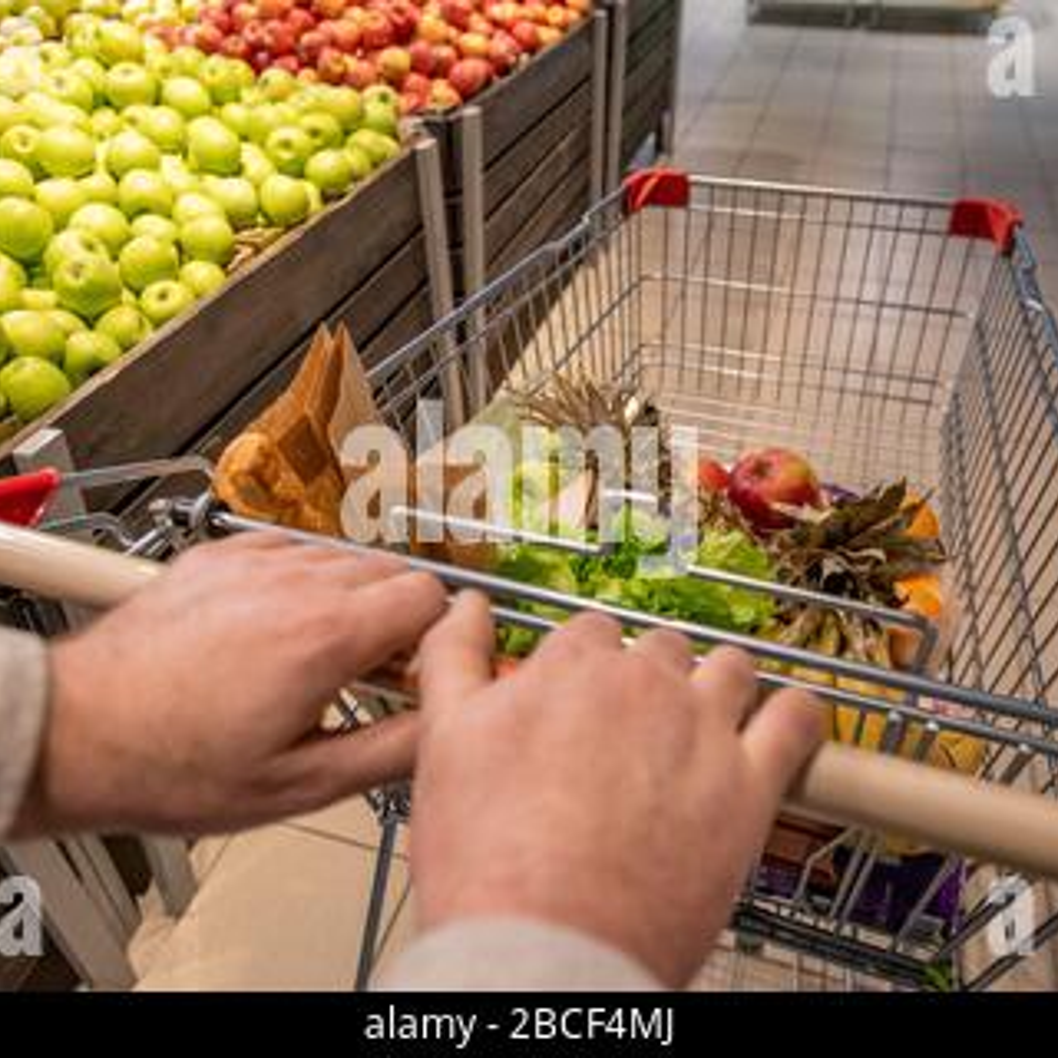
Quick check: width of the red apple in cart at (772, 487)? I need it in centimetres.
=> 7.9 centimeters.
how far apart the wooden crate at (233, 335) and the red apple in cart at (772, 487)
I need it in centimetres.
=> 56.0 centimeters.
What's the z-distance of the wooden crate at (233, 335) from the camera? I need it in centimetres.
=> 113.3 centimeters.
